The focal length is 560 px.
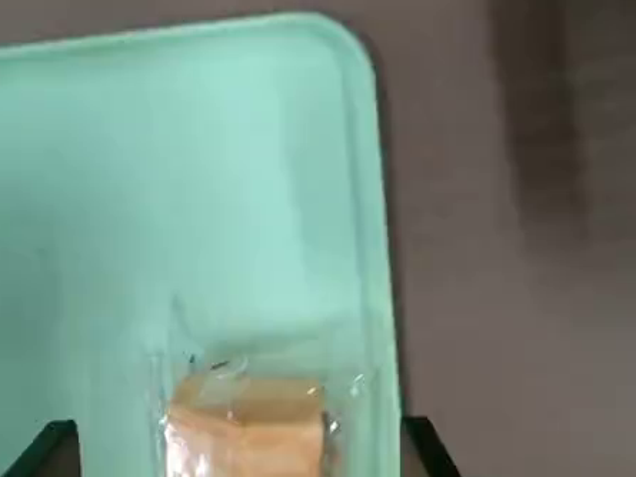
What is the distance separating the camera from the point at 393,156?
0.884 ft

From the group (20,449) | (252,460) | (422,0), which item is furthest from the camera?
(20,449)

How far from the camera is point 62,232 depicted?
26.6 centimetres

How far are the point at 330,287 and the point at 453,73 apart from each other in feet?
0.385

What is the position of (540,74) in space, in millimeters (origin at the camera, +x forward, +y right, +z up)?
(267, 104, 77)

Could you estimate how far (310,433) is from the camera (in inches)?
9.47

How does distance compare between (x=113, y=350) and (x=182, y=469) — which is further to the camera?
(x=113, y=350)

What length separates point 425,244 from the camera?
276 millimetres

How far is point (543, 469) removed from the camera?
295mm

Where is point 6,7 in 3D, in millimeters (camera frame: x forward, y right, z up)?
(252, -150, 111)

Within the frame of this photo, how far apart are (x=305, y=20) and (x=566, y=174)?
0.145m

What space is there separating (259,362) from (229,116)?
0.121 metres

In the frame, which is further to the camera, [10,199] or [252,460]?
[10,199]

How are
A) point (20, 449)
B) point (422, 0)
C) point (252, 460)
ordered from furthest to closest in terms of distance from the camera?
point (20, 449), point (422, 0), point (252, 460)

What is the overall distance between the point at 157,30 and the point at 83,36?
38mm

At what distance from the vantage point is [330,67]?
9.96 inches

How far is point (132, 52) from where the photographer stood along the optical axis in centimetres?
25.3

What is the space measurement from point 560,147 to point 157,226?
0.649 feet

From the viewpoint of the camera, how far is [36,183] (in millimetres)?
263

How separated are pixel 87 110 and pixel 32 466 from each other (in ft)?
0.624

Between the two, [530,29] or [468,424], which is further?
[468,424]

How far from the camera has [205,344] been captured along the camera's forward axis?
0.901ft

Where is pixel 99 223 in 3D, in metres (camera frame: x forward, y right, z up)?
(0.266, -0.108, 0.007)
